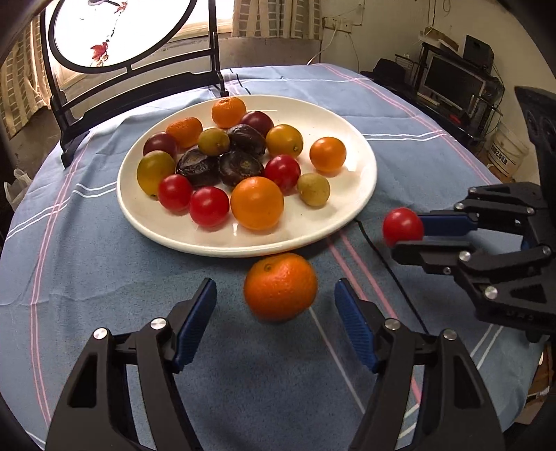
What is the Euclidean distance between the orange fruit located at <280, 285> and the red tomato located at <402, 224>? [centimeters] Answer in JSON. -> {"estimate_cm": 8.1}
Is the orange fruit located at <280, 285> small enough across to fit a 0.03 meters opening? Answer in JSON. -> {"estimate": false}
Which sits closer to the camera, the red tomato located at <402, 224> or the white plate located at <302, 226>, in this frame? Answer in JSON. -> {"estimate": "red tomato"}
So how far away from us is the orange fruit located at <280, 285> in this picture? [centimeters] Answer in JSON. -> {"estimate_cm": 10.9}
